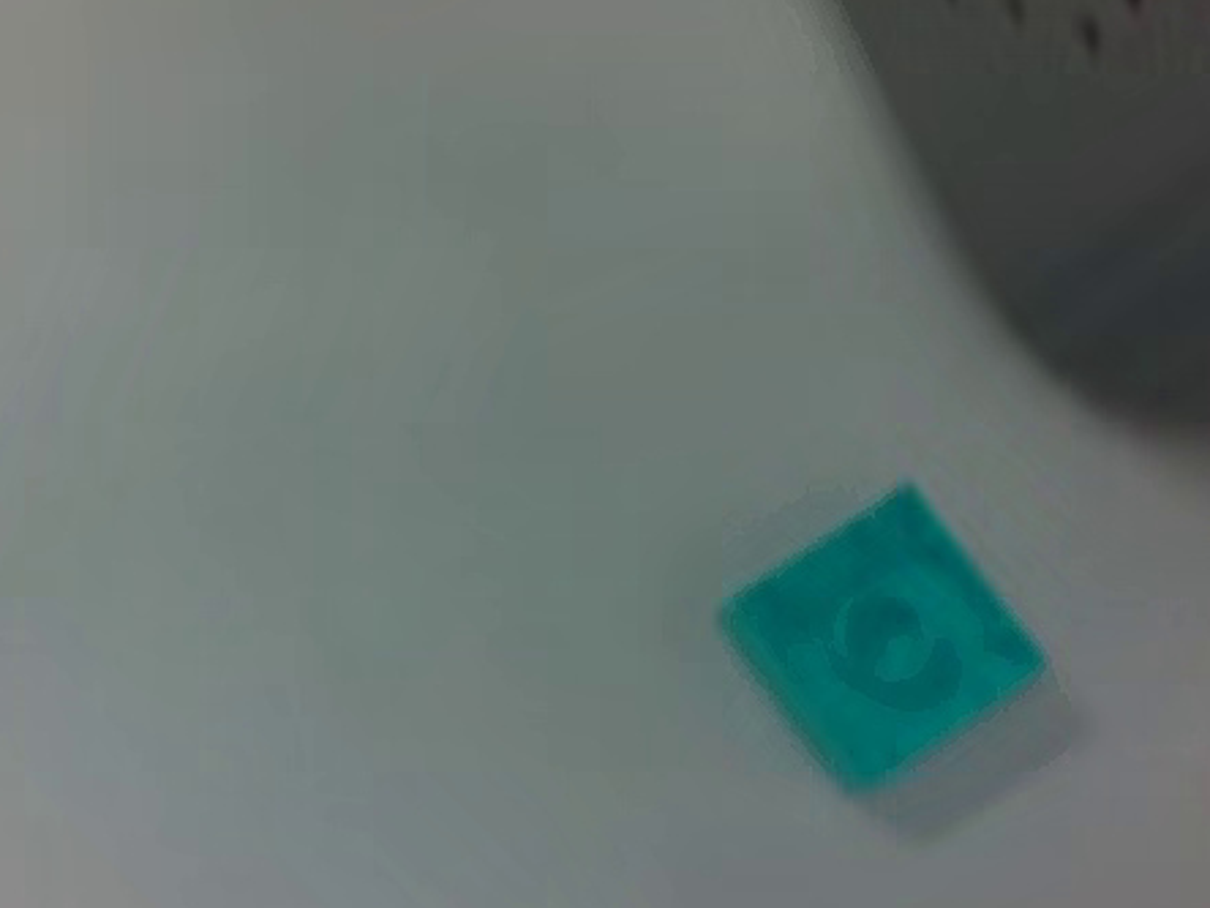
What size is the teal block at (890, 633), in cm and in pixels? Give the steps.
Actual size ≈ 3.3 cm
Edges: (784, 713), (977, 570)
Apparent size = √((977 − 784)² + (713 − 570)²) = 240 px
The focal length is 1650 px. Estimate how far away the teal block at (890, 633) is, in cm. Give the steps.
Distance from the camera = focal length × actual size ÷ apparent size = 1650 × 3.3 ÷ 240 = 22.7 cm
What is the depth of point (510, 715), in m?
0.232
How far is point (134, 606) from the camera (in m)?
0.232
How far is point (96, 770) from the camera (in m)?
0.228
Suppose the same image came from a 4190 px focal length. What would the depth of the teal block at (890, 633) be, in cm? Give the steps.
Distance from the camera = focal length × actual size ÷ apparent size = 4190 × 3.3 ÷ 240 = 57.6 cm
